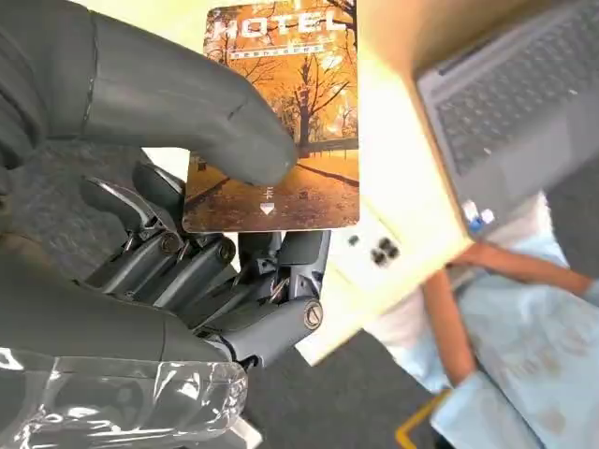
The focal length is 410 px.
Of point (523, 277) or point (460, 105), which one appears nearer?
point (460, 105)

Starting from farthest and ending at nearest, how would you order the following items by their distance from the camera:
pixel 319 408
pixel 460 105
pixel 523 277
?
pixel 319 408
pixel 523 277
pixel 460 105

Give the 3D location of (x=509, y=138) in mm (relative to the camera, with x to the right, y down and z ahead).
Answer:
(274, -112, 534)

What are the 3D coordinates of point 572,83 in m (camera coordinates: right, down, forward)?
(0.361, -0.186, 0.540)

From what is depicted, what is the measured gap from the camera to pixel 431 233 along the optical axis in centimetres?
55.8

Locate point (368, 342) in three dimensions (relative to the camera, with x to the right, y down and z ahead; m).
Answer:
(0.266, 0.459, 1.571)

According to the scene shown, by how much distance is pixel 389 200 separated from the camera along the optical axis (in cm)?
51.5

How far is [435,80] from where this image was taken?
46.4cm

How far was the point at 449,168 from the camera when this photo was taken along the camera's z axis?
0.52 metres

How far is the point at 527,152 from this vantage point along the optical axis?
1.820 feet

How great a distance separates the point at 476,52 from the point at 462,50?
0.02 metres

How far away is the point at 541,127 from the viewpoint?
54.8cm

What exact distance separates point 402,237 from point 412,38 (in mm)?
241

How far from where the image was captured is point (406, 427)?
1809 mm

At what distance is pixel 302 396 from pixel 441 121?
132.4 centimetres

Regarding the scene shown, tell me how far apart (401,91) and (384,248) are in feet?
0.63

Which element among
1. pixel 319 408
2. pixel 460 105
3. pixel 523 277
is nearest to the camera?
pixel 460 105

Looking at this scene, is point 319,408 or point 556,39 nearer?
point 556,39

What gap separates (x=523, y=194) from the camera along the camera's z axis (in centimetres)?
58.0

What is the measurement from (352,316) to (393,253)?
4.03 inches

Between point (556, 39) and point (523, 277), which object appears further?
point (523, 277)

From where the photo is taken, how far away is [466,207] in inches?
21.57

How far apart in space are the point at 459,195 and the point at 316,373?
3.847 feet
